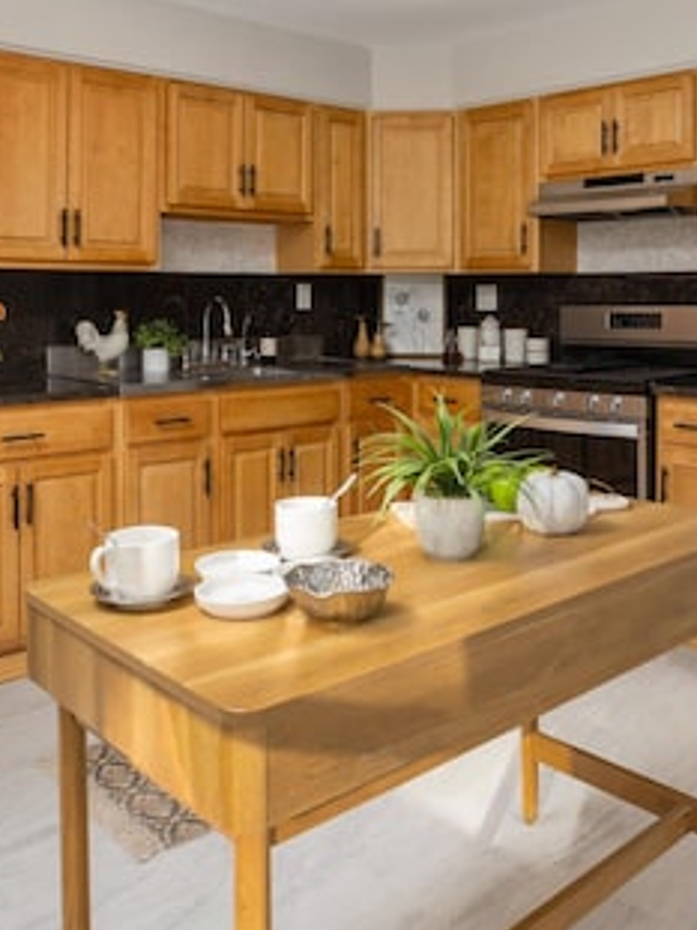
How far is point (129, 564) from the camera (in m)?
1.48
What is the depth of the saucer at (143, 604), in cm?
146.9
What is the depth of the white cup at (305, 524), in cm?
171.6
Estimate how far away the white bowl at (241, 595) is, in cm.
144.4
